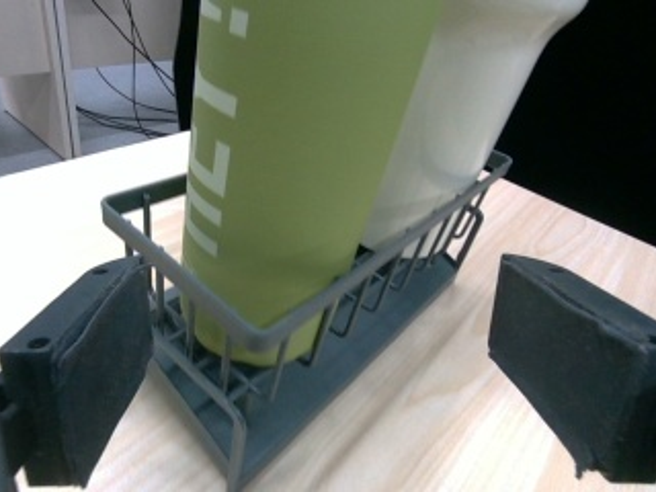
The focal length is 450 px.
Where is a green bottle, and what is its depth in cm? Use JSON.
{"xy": [310, 64], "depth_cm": 11.7}
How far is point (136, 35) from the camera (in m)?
1.61
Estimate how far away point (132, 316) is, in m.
0.09
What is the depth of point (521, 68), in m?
0.21
